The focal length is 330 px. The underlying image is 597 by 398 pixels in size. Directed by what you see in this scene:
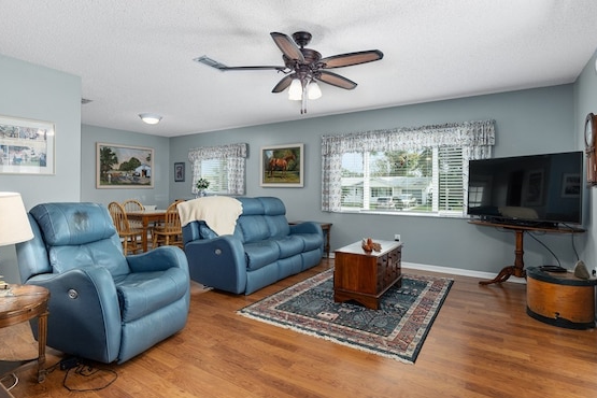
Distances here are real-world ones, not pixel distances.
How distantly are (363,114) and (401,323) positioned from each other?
10.9 ft

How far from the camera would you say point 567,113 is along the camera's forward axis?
381 cm

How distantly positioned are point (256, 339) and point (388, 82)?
3027 mm

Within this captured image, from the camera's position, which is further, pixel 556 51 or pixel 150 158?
pixel 150 158

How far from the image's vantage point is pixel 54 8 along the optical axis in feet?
7.32

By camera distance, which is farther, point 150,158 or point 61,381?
point 150,158

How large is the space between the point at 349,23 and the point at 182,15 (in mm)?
1204

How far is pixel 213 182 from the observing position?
703 cm

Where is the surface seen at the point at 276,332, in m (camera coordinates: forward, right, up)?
(2.69, -0.18, -1.09)

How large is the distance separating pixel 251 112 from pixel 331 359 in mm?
4064

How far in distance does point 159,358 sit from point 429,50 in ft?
10.7

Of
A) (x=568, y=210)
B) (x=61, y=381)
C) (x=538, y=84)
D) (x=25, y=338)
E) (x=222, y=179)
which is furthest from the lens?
(x=222, y=179)

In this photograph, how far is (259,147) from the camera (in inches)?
246

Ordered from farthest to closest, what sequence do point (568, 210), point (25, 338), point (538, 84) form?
point (538, 84)
point (568, 210)
point (25, 338)

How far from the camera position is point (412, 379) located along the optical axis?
2.06 metres

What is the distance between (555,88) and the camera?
3.85 meters

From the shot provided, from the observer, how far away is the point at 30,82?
3223 millimetres

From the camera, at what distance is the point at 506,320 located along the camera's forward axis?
9.74ft

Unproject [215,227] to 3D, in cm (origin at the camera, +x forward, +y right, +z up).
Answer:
(394, -99, -34)

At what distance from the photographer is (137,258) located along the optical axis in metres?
2.85

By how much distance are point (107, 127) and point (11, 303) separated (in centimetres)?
553

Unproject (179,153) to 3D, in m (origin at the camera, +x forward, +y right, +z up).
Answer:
(7.54, -2.74, 1.05)
